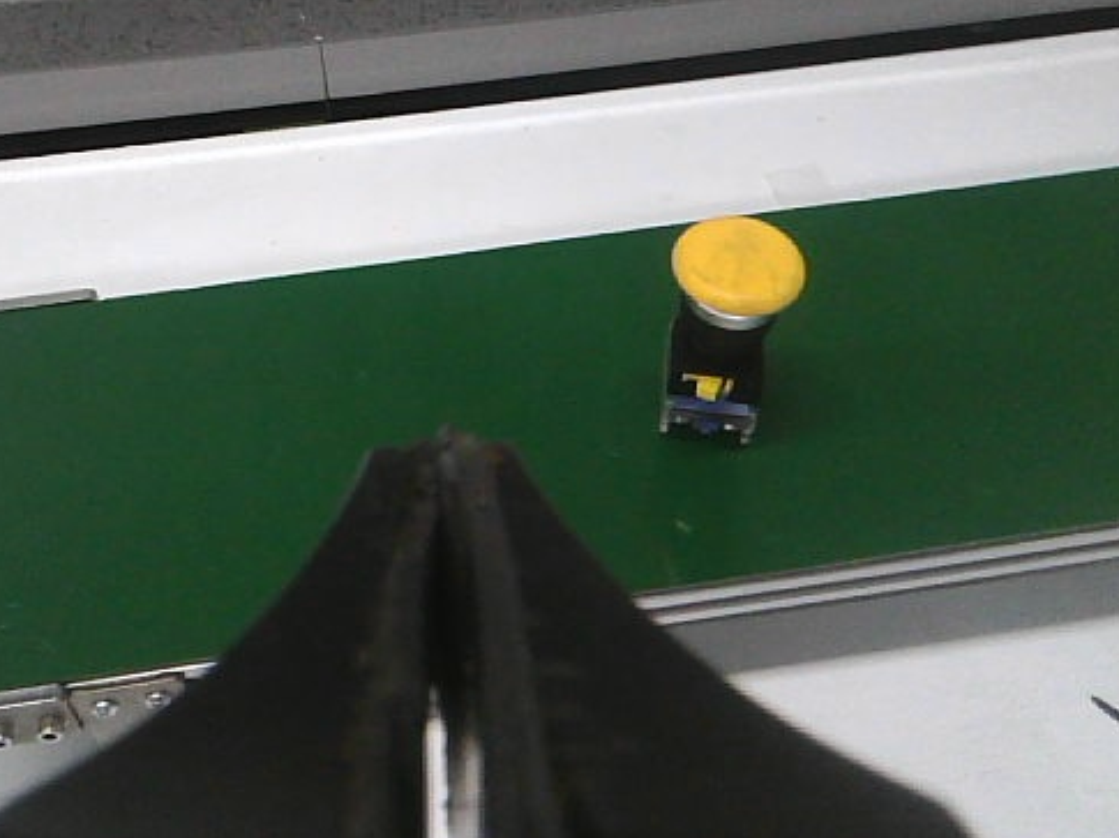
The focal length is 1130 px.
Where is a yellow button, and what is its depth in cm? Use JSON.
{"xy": [739, 264], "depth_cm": 33.1}
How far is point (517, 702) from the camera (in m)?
0.071
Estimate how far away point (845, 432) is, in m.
0.380
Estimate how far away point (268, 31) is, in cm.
55.0
